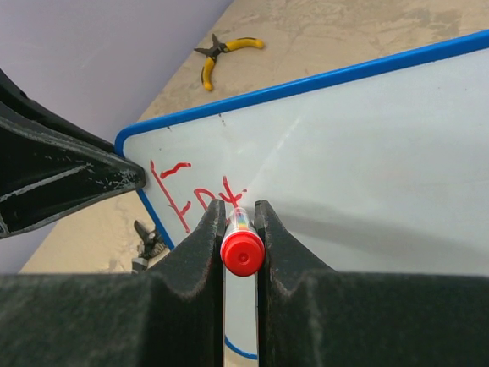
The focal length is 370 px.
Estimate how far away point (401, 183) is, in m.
0.168
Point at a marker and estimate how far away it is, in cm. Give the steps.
Location: (242, 244)
Edges: (220, 253), (257, 234)
Apparent span = sqrt((257 - 220)^2 + (253 - 234)^2) = 42 px
True span ≈ 1.1 cm
Distance from the camera = focal length * true span / apparent span = 370 * 1.1 / 42 = 9.7 cm
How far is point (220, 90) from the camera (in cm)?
56.7
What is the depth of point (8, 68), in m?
0.508
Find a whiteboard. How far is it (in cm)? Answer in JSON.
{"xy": [416, 155], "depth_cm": 15.8}
